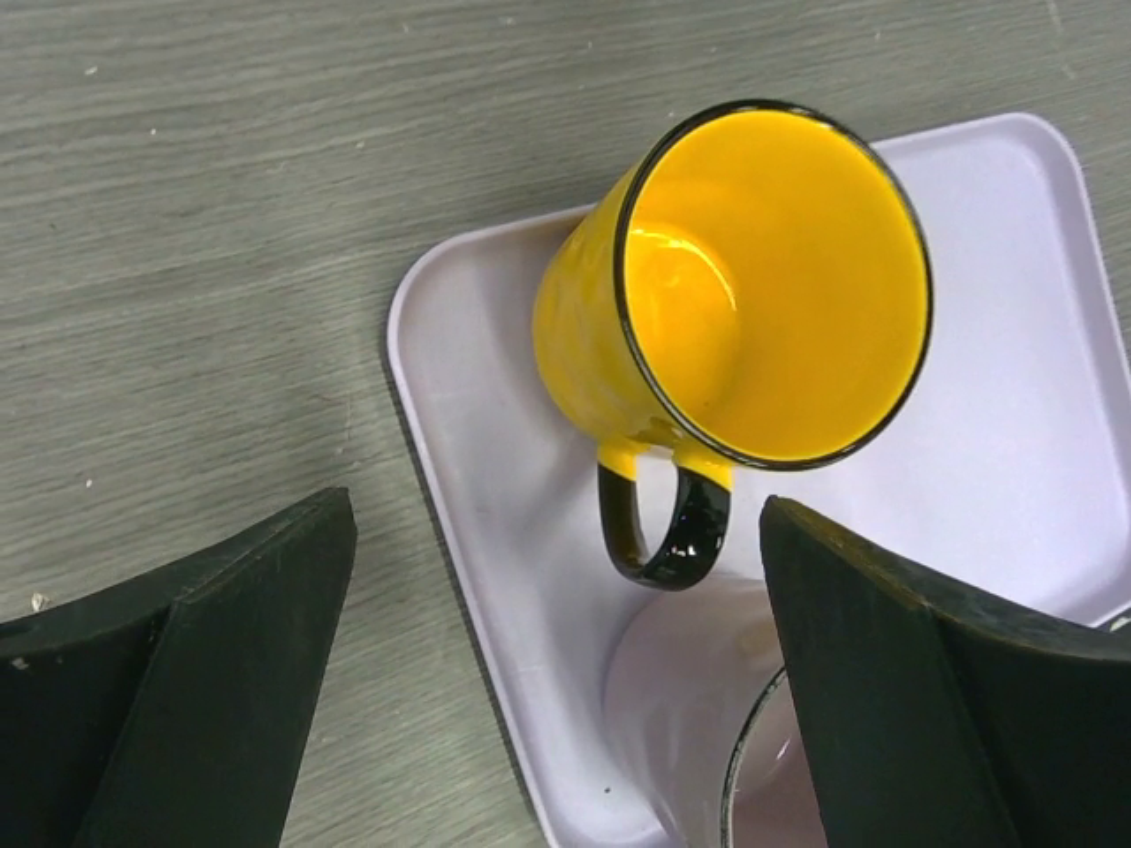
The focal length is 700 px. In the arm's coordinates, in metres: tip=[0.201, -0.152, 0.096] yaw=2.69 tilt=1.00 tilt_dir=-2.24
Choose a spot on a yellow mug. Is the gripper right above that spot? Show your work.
Yellow mug: pixel (732, 313)
Going straight down, the gripper lands at: (478, 497)
Error right in the image: about 0.086 m
Error up in the image: about 0.065 m
Image right, in the arm's axes = (cos(yaw), sin(yaw)) = (cos(2.69), sin(2.69)) = (-0.900, 0.436)
Image up, in the arm's axes = (-sin(yaw), cos(yaw)) = (-0.436, -0.900)
Move = error right * image right + error up * image up = 0.086 * (-0.900, 0.436) + 0.065 * (-0.436, -0.900) = (-0.106, -0.021) m
New position = tip + move = (0.201, -0.152) + (-0.106, -0.021) = (0.095, -0.173) m
Length of the move = sqrt((-0.106)^2 + (-0.021)^2) = 0.108 m
Lined up (within 0.02 m)? 0.108 >= 0.02, so no
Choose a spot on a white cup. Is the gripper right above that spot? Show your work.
White cup: pixel (700, 723)
Going straight down, the gripper lands at: (478, 497)
Error right in the image: about 0.043 m
Error up in the image: about -0.055 m
Image right, in the arm's axes = (cos(yaw), sin(yaw)) = (cos(2.69), sin(2.69)) = (-0.900, 0.436)
Image up, in the arm's axes = (-sin(yaw), cos(yaw)) = (-0.436, -0.900)
Move = error right * image right + error up * image up = 0.043 * (-0.900, 0.436) + (-0.055) * (-0.436, -0.900) = (-0.015, 0.068) m
New position = tip + move = (0.201, -0.152) + (-0.015, 0.068) = (0.186, -0.084) m
Length of the move = sqrt((-0.015)^2 + 0.068^2) = 0.070 m
Lined up (within 0.02 m)? 0.070 >= 0.02, so no
